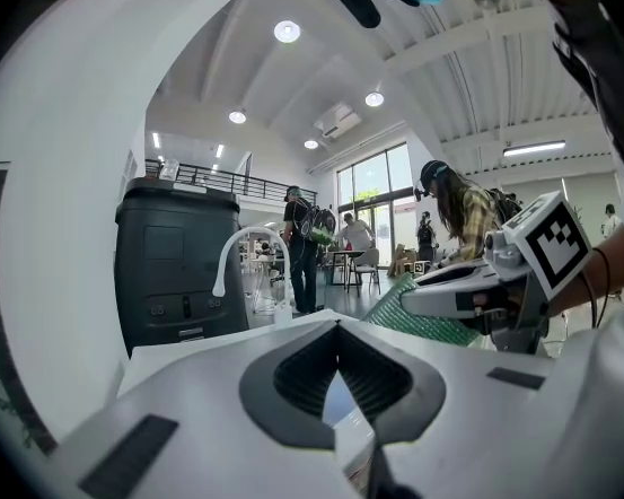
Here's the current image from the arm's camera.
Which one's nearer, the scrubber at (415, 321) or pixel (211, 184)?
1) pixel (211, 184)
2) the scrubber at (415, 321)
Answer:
2
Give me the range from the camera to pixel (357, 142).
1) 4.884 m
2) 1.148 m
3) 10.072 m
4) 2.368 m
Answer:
1
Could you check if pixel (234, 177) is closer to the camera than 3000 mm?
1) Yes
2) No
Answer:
2
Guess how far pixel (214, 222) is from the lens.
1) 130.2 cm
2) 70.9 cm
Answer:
2
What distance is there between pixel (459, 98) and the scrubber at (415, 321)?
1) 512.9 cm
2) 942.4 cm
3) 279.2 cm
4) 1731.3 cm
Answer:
3
